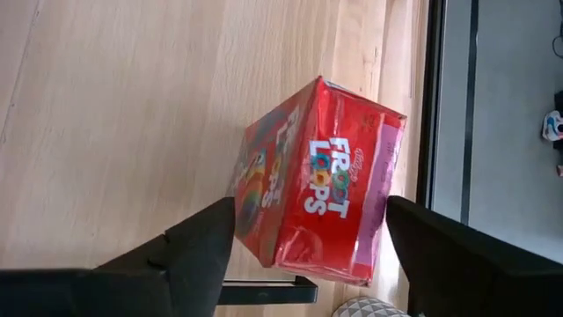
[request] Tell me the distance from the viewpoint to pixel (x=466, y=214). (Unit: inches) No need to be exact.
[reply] 68
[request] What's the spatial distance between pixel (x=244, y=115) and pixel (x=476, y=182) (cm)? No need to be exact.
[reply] 202
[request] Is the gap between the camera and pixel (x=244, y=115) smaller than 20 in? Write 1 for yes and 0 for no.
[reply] 1
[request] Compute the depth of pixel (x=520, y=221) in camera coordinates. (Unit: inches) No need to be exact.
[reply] 76
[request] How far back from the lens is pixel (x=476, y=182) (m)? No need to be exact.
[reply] 1.80
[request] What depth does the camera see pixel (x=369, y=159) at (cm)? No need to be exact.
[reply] 11
